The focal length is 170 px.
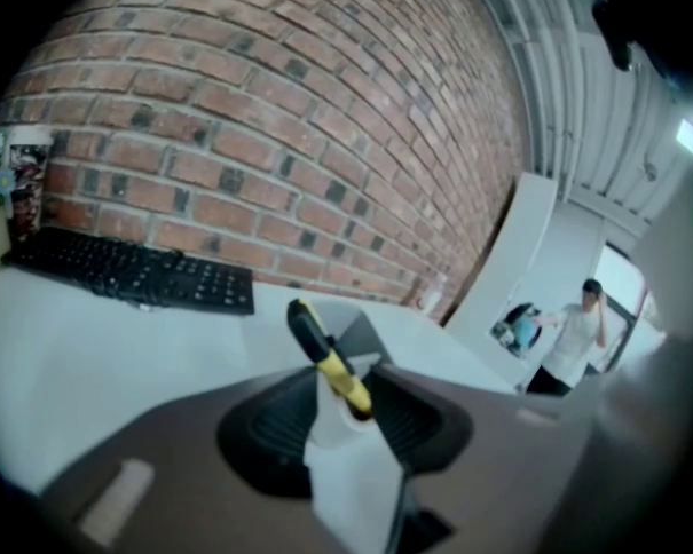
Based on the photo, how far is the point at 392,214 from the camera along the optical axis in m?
0.45

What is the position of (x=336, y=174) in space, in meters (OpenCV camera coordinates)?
(-0.020, -0.208, 0.321)

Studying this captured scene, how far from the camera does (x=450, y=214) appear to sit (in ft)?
1.96

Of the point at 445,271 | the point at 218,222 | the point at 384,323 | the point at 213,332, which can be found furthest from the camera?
the point at 445,271

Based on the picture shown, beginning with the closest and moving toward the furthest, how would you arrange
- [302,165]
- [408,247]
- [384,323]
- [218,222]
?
1. [218,222]
2. [302,165]
3. [384,323]
4. [408,247]

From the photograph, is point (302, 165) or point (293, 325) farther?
point (302, 165)

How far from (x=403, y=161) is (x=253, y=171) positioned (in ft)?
1.15

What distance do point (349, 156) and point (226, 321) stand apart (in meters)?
0.37

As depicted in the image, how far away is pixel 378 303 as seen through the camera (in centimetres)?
56.2

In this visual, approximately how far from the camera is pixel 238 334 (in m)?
0.19

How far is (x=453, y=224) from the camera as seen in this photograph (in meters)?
0.64

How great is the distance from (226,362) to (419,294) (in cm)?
75.8

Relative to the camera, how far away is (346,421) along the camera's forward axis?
0.306ft

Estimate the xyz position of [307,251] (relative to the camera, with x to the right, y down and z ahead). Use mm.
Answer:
(-85, -57, 369)

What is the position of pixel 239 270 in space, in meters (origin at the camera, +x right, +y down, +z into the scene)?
(-0.183, -0.012, 0.269)

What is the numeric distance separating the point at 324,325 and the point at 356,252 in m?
0.28

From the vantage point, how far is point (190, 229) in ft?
0.75

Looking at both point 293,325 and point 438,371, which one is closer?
point 293,325

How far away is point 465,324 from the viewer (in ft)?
3.22

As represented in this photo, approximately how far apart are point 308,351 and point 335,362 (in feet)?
0.07

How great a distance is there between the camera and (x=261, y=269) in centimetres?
33.2

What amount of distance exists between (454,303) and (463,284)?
0.17 m

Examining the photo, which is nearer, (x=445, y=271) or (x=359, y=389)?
(x=359, y=389)
